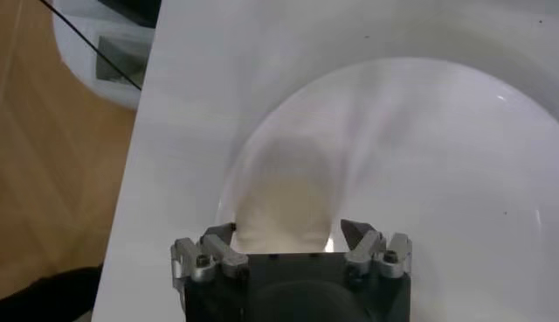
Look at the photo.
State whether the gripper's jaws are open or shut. Open
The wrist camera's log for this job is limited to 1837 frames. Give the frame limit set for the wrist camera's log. The log is limited to 1837 frames.
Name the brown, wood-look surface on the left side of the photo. The floor
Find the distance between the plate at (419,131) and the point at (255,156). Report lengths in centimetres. 14.7
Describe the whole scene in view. A dark gripper with metal-grey jaw parts reaches in from the bottom edge toward a pale, rounded object on a large white plate. The plate sits on a white surface, and a brown wood-look floor shows on the left.
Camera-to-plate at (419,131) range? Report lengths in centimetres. 25.5
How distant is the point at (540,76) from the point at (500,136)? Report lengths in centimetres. 7.0
